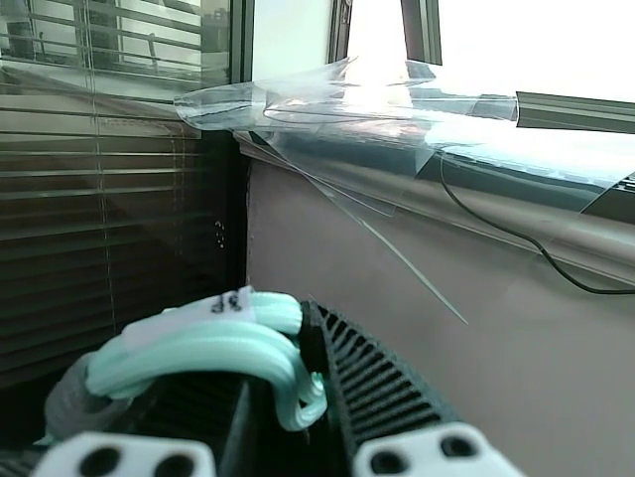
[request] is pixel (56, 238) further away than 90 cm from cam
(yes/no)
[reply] No.
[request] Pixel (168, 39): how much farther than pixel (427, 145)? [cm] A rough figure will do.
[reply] 10
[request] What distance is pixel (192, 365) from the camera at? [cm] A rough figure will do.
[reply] 10
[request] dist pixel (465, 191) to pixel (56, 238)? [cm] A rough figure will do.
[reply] 43
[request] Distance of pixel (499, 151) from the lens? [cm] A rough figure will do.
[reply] 39
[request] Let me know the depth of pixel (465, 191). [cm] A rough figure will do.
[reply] 38
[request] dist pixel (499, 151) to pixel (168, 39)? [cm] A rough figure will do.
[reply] 37
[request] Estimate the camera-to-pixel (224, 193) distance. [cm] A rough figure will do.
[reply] 64
